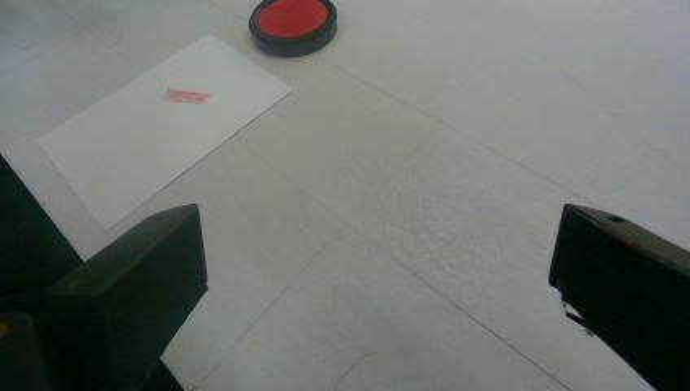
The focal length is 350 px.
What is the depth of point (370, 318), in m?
0.166
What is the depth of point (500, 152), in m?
0.208
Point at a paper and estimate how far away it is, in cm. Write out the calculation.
Location: (126, 147)
Endpoints: (72, 185), (242, 56)
Size in the image = sqrt((242 - 72)^2 + (185 - 56)^2) = 213 px
Physical size ≈ 14.5 cm
Depth = focal length * physical size / size in the image = 350 * 14.5 / 213 = 23.8 cm
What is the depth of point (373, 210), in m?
0.195
